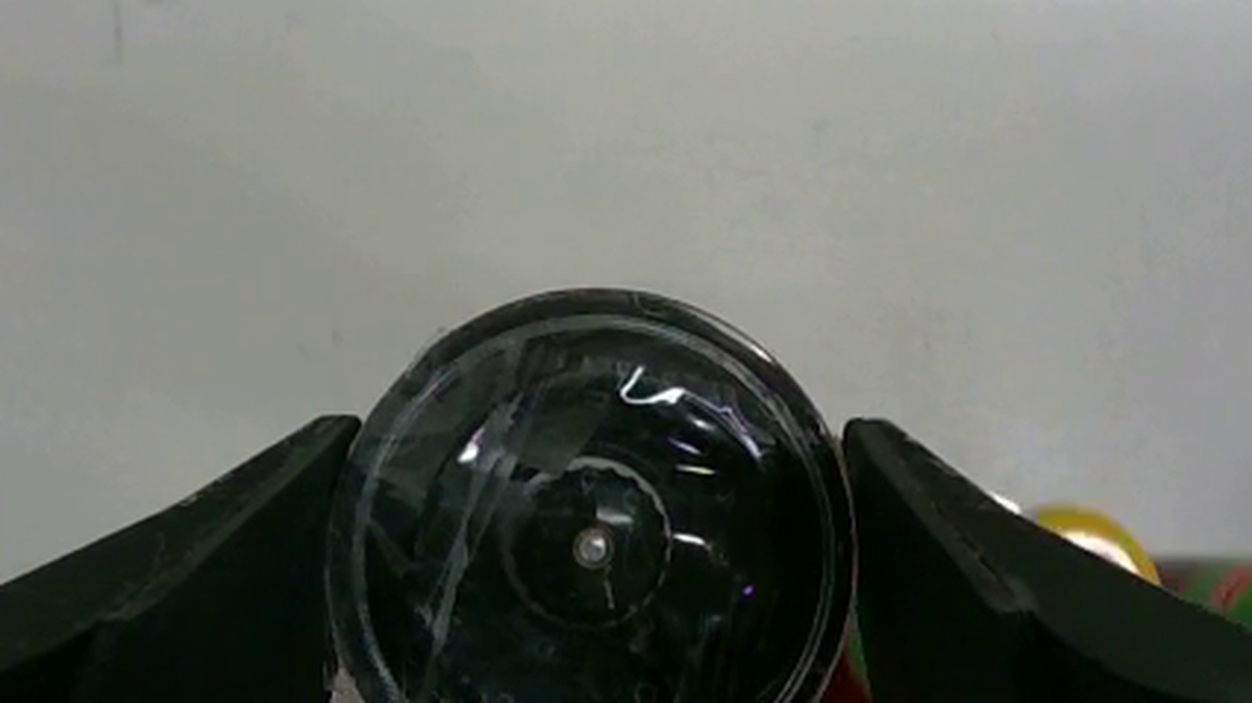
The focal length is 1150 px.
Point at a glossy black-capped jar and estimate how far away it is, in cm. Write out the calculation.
Pixel: (592, 560)
Edges: (330, 557), (853, 557)
Size in pixels = 853 - 330 = 523 px
Actual size: about 6.1 cm
Depth = focal length * actual size / size in pixels = 1150 * 6.1 / 523 = 13.4 cm
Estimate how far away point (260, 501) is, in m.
0.112
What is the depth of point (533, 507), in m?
0.133
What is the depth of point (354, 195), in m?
0.397
